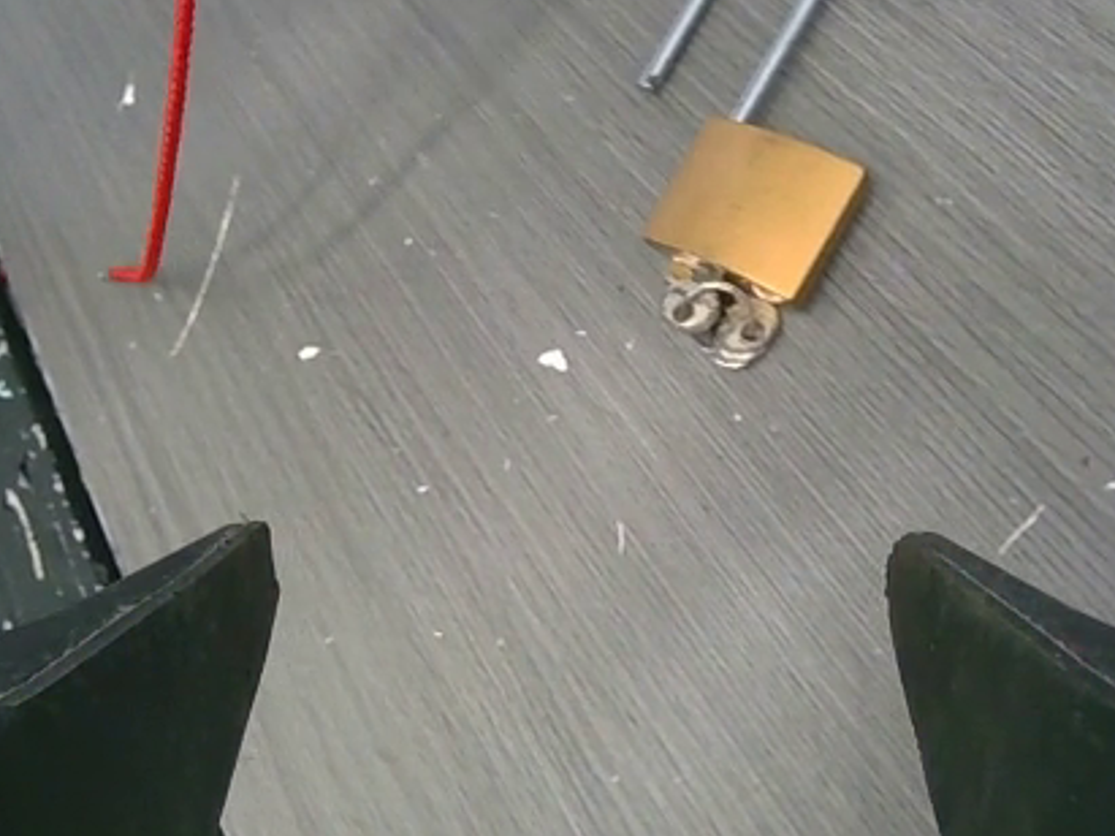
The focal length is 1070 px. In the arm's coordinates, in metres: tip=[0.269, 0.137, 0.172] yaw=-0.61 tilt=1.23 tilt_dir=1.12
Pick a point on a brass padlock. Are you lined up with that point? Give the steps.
Brass padlock: at (760, 202)
Where the gripper would land if it went straight down: (825, 665)
Error right in the image ≈ -0.005 m
Error up in the image ≈ 0.132 m
Image right, in the arm's axes = (cos(yaw), sin(yaw)) = (cos(-0.61), sin(-0.61)) = (0.820, -0.573)
Image up, in the arm's axes = (-sin(yaw), cos(yaw)) = (0.573, 0.820)
Move = error right × image right + error up × image up = -0.005 × (0.820, -0.573) + 0.132 × (0.573, 0.820) = (0.072, 0.111) m
Target = tip + move = (0.269, 0.137) + (0.072, 0.111) = (0.341, 0.248) m
Distance to move = √(0.072² + 0.111²) = 0.132 m
Lined up (within 0.02 m)? 0.132 ≥ 0.02, so no
